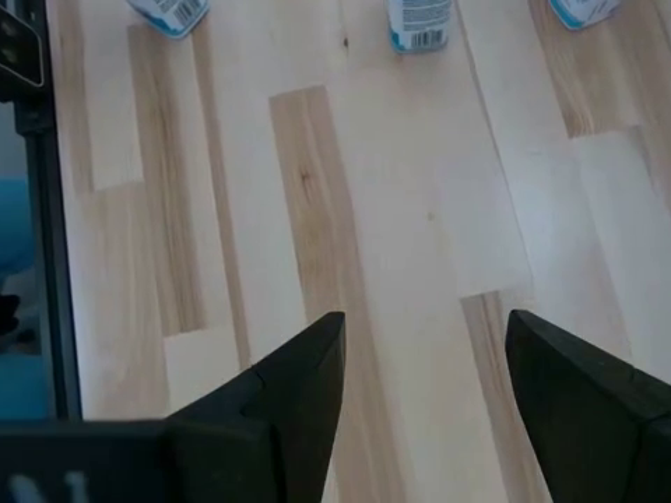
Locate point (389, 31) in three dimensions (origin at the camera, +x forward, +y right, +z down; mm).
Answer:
(293, 35, -142)

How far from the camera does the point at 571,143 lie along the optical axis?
0.260 m

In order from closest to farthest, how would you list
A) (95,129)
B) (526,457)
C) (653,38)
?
(526,457), (653,38), (95,129)

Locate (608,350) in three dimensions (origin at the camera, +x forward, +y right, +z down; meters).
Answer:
(0.236, 0.151, 0.055)

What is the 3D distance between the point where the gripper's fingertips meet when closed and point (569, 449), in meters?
0.041

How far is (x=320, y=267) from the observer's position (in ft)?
0.893

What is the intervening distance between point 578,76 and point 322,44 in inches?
6.43

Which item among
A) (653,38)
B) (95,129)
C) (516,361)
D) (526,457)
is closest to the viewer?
(516,361)

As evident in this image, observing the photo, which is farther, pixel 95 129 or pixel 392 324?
pixel 95 129

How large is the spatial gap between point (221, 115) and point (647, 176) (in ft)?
0.867

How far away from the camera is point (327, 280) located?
27.0 centimetres

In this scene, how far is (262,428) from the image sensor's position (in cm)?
5.8

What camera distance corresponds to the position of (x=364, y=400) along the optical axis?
254mm

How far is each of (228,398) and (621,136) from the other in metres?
0.280

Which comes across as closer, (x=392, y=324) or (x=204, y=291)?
(x=392, y=324)

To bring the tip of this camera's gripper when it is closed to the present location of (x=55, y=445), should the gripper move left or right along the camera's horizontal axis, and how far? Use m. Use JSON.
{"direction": "left", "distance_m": 0.045}

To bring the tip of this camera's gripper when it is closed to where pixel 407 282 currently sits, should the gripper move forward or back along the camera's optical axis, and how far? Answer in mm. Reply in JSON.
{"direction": "forward", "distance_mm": 155}

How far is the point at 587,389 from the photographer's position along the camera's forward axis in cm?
6.6

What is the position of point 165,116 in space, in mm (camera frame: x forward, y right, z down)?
(308, -108, -87)

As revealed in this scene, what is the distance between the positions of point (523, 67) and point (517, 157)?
0.060 meters

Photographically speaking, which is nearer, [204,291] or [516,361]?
[516,361]

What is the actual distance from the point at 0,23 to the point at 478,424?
363 mm

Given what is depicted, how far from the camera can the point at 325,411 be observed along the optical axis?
8.4cm

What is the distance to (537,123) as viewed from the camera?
0.266 metres

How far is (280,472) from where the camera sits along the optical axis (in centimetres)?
6.2

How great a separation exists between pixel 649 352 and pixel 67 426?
0.907 ft

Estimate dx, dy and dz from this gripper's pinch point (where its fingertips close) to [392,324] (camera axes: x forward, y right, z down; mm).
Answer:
(152, 10, 23)
